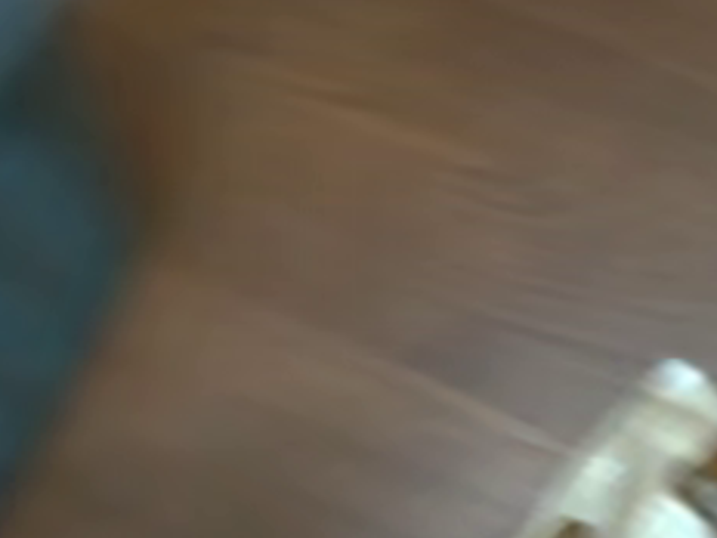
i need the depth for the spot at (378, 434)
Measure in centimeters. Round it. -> around 49 centimeters
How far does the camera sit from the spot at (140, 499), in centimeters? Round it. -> around 49 centimeters
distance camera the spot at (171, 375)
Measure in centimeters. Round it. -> around 50 centimeters
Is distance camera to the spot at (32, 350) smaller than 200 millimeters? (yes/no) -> no
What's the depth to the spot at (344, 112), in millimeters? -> around 541 millimeters
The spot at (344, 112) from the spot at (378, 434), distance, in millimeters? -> around 168 millimeters
